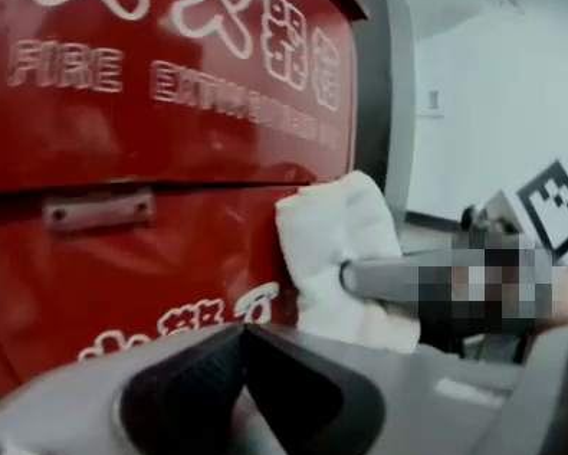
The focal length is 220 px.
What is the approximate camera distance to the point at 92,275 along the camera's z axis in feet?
0.22

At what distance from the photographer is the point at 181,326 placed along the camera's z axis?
11.1 cm

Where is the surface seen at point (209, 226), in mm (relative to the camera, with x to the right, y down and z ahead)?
(-41, 0, 113)

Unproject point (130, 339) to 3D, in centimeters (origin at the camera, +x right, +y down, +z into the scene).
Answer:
(-7.5, 5.9, 8.6)

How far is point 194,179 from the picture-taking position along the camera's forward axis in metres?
0.10

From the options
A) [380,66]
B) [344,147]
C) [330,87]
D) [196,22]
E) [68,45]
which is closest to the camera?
[68,45]

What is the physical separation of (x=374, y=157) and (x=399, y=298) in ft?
1.13

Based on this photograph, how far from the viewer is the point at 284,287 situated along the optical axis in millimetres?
190

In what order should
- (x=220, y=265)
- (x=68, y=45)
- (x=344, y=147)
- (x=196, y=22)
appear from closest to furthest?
(x=68, y=45) < (x=196, y=22) < (x=220, y=265) < (x=344, y=147)

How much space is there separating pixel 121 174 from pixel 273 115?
99 mm

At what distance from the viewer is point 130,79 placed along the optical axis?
0.06m

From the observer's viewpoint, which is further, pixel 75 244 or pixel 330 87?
pixel 330 87

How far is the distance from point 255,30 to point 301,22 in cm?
6.2

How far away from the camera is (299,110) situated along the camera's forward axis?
0.15 meters

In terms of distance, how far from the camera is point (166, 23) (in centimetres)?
6.2

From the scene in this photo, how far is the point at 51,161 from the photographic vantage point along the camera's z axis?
4.5 cm

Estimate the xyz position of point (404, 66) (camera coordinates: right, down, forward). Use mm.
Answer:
(328, -394, 461)

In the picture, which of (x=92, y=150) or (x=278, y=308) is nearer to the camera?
(x=92, y=150)

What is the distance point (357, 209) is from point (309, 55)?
5.08 inches

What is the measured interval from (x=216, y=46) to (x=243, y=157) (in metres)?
0.06

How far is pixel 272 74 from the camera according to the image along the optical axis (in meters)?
0.12

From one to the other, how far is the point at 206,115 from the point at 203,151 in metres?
0.02

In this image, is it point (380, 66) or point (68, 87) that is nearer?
point (68, 87)
